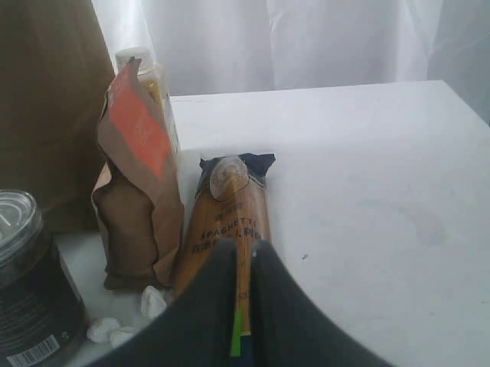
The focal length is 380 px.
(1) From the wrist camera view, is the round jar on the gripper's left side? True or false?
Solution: true
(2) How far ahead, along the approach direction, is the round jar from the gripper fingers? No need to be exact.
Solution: 4 in
